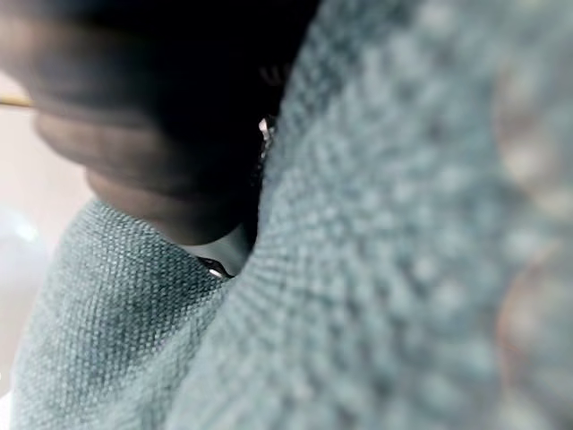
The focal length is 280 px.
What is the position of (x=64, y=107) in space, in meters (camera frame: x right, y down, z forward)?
(-0.040, -0.023, 0.054)

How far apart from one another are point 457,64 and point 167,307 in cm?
8.7

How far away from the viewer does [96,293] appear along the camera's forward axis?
0.085 metres

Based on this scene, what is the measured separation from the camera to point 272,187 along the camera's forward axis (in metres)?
0.073

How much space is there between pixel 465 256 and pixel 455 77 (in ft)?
0.084

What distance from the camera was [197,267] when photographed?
87mm

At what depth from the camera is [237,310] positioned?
7.2 centimetres

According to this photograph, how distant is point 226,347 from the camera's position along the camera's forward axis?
0.219 ft

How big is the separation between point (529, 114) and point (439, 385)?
1.41 inches

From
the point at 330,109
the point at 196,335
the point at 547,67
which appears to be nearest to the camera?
the point at 547,67

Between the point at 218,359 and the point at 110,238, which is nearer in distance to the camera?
the point at 218,359

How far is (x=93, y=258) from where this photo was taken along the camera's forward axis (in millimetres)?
88

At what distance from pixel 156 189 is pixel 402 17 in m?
0.058

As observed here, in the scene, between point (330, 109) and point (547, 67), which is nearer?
point (547, 67)

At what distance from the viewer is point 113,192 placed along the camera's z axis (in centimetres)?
7.3

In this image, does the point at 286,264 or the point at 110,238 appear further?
the point at 110,238

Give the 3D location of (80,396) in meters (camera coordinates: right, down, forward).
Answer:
(-0.057, 0.049, 0.083)

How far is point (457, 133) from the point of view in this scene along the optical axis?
40 mm

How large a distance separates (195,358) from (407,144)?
7.2 cm

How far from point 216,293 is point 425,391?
62 mm

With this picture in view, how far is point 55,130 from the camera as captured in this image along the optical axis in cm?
6.1

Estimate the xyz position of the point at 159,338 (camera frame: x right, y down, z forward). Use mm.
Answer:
(-34, 33, 84)

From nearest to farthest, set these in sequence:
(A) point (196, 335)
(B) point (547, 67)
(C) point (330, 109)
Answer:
(B) point (547, 67) → (C) point (330, 109) → (A) point (196, 335)
